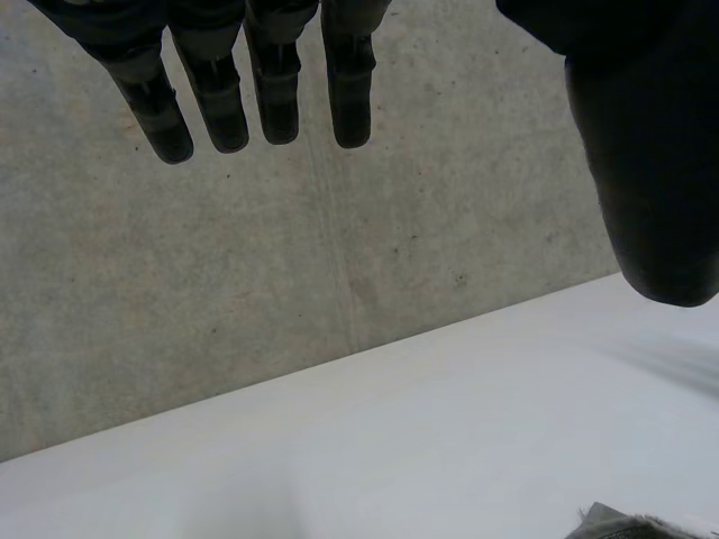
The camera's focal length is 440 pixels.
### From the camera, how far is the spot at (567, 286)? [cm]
86.3

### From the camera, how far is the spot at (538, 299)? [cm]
82.8

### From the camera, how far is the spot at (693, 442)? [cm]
40.9

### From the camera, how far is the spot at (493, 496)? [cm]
37.4

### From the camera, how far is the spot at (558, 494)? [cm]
36.7

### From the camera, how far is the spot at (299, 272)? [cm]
69.0

